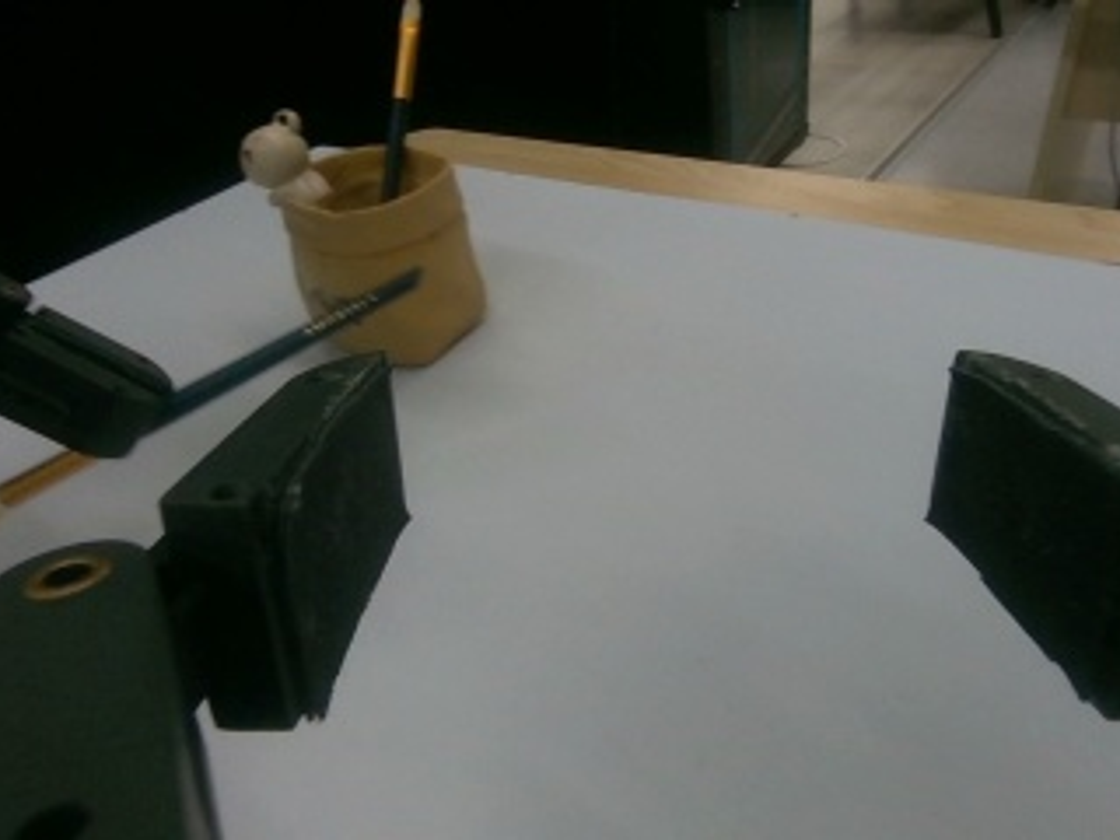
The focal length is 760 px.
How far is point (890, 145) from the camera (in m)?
2.24
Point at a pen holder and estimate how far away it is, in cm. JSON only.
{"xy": [365, 236], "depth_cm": 30.0}
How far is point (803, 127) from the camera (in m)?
2.12
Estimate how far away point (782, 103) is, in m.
1.92
